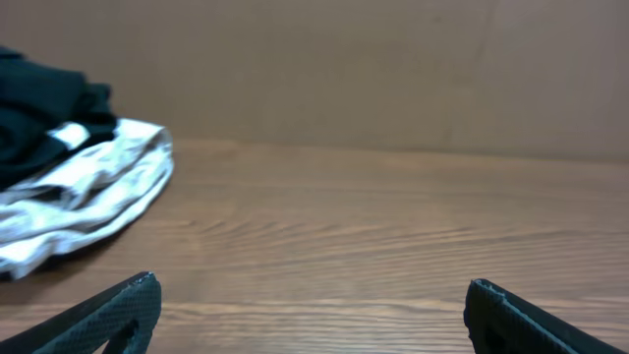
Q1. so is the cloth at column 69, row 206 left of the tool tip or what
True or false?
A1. true

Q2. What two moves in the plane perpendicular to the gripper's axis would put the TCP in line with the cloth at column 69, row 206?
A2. left 23.1 cm; down 8.3 cm

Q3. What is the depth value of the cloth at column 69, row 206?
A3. 29.6 cm

